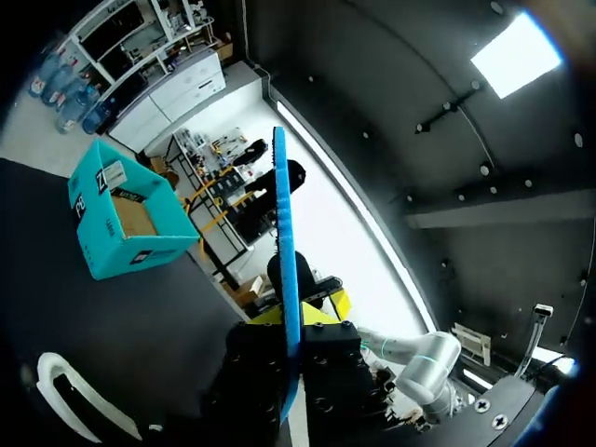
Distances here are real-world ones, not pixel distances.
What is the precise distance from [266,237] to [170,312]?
2.73 m

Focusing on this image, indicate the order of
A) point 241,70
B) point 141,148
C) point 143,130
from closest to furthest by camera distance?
point 143,130
point 141,148
point 241,70

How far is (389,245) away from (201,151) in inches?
141.27

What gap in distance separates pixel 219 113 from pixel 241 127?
0.53 m

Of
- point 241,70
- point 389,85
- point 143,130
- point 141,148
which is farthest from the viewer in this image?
point 241,70

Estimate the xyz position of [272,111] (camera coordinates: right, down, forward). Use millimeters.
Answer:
(-471, -2311, 3378)

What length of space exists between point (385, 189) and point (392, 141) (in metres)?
0.86

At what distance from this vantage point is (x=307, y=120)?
3.02 metres

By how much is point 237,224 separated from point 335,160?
1801 millimetres

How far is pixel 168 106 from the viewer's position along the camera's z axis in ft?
6.72

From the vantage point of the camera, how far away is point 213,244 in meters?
3.03

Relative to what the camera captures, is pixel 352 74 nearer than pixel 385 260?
Yes

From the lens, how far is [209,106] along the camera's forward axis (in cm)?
261.0

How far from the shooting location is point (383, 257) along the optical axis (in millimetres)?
3361

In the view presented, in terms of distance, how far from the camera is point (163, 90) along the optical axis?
1.72 metres

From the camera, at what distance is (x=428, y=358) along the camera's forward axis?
300 millimetres

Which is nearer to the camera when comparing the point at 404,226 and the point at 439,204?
the point at 439,204

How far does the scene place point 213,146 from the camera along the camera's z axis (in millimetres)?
3110

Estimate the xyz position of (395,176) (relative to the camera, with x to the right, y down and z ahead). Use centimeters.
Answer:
(170.1, -89.1, 299.7)

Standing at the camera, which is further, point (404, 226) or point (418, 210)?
point (404, 226)

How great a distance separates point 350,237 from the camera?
331.3 cm

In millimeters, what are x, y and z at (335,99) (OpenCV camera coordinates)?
(690, -2260, 2861)

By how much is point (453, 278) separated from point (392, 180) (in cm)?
237.9
